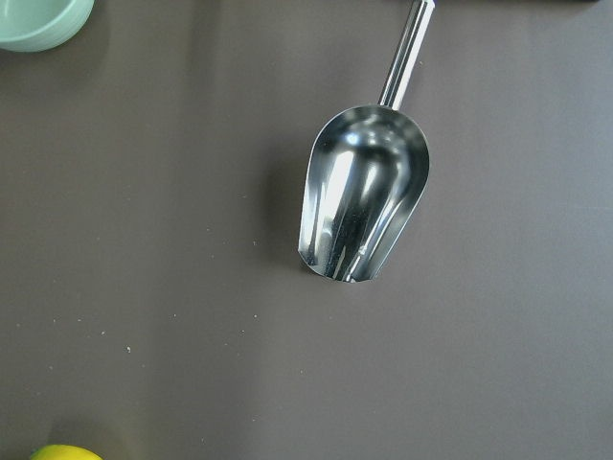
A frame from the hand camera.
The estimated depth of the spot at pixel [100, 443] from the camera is 37.4 cm.
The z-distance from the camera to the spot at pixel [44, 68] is 41.6 cm.
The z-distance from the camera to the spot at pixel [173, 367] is 38.0 cm.
